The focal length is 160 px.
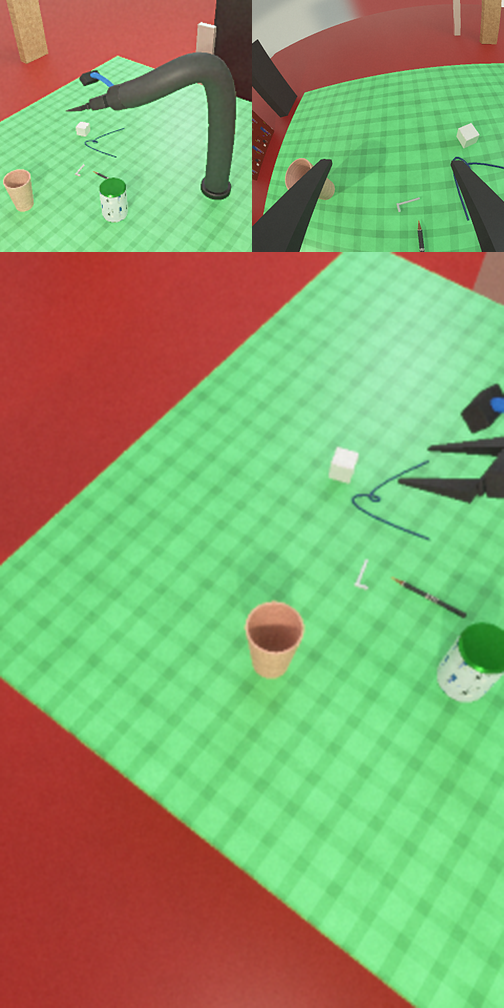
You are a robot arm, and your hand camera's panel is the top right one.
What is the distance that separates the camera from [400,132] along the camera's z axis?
0.41m

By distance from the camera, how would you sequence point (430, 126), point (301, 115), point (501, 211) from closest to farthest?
1. point (501, 211)
2. point (430, 126)
3. point (301, 115)

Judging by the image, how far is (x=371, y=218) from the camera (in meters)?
0.30

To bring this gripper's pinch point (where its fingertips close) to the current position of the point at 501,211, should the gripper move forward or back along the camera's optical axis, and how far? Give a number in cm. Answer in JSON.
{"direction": "back", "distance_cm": 4.8}

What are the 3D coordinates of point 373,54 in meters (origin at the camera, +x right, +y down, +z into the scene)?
(-0.072, -0.959, 1.979)

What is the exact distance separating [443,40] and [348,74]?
1.34 m

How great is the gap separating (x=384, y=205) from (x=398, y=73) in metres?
0.45

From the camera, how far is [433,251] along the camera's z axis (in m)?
0.22

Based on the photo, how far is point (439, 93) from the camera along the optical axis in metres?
0.45

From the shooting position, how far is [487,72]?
1.467 ft

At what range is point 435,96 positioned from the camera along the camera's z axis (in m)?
0.45

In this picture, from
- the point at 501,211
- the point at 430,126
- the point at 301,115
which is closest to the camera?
the point at 501,211

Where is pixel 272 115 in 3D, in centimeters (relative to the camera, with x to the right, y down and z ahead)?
(-147.9, -14.7, 187.6)

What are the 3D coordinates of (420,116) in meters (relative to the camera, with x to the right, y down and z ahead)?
(0.114, -0.026, 0.418)

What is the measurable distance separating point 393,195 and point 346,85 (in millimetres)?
450

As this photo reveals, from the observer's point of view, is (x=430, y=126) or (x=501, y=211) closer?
(x=501, y=211)

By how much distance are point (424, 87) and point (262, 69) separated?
5.589 ft

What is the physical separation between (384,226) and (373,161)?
15.6cm

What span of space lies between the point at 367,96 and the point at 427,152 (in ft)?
0.93

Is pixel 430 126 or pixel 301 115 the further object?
pixel 301 115

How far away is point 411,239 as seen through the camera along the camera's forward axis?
0.25 m

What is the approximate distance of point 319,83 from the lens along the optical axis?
6.281 ft

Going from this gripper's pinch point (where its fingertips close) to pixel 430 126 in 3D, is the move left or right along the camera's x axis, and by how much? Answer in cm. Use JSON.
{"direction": "right", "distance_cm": 12.6}

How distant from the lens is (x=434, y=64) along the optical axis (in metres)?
1.52

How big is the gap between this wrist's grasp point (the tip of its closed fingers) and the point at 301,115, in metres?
0.58
